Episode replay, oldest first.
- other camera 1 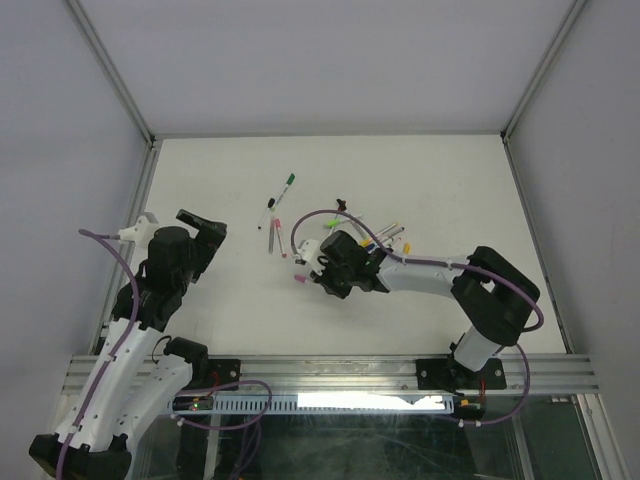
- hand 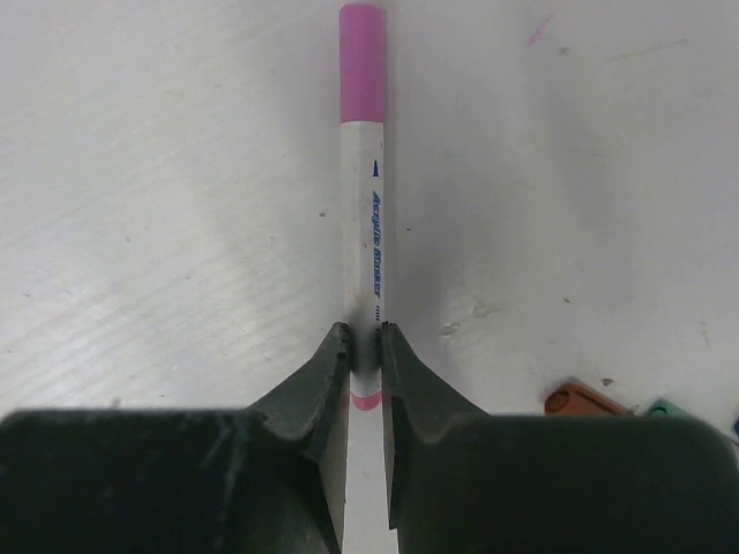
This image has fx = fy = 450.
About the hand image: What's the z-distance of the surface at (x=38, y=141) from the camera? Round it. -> About 0.14 m
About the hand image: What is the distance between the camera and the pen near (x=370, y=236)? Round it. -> About 0.14 m
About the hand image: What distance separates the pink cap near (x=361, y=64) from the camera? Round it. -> About 0.13 m
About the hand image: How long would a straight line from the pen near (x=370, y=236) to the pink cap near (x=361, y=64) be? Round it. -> About 0.05 m
